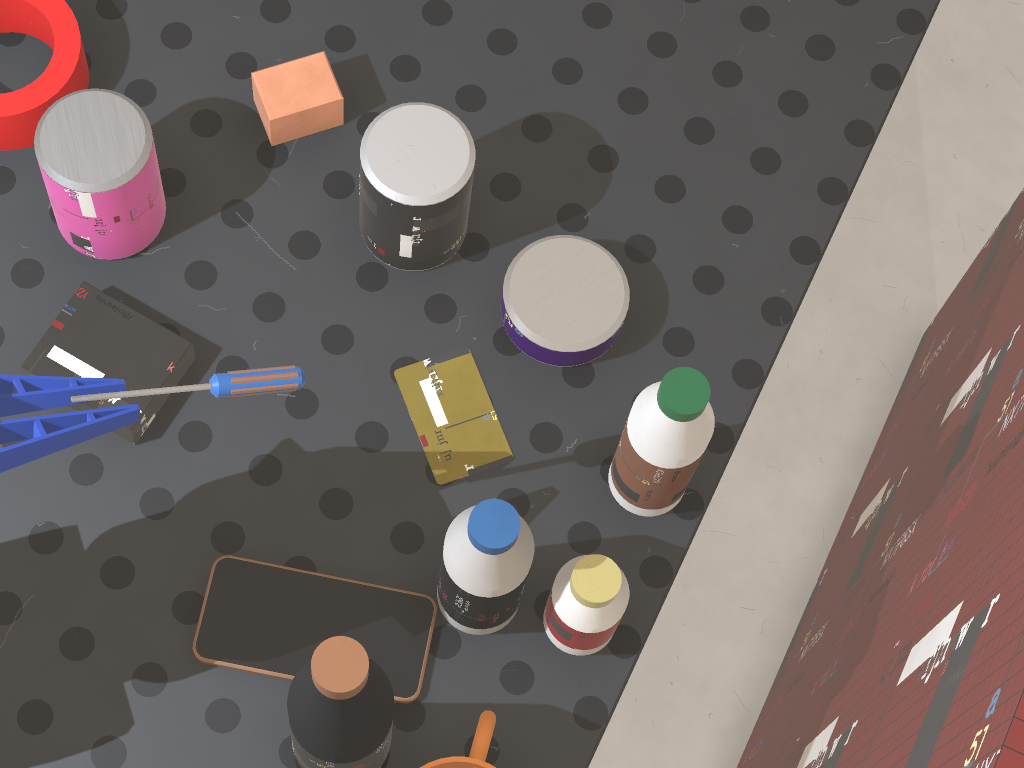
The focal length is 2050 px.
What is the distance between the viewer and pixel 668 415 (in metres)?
1.206

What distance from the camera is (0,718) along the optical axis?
4.159 feet

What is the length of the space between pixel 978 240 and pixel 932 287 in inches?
3.07

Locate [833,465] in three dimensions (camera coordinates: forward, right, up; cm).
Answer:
(207.3, 32.6, -8.3)

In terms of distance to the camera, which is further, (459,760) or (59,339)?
(59,339)

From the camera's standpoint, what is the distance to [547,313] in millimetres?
1354

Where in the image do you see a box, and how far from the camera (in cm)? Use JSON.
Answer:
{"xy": [113, 352], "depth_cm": 132.9}

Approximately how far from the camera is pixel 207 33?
1.451 meters

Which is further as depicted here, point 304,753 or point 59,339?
point 59,339

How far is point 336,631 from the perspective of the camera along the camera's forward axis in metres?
1.294

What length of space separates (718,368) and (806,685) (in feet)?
1.343

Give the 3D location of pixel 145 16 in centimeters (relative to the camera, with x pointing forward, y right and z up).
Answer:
(145.2, -26.0, 26.1)

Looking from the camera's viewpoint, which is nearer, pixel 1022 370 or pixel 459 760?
pixel 459 760

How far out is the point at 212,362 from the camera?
1362 mm

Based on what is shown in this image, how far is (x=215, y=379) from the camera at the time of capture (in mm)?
1094

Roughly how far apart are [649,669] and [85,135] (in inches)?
35.79

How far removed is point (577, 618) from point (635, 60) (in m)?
0.441

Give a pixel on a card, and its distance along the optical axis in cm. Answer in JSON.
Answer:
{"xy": [453, 415], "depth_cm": 136.0}

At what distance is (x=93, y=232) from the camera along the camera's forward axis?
1339 millimetres
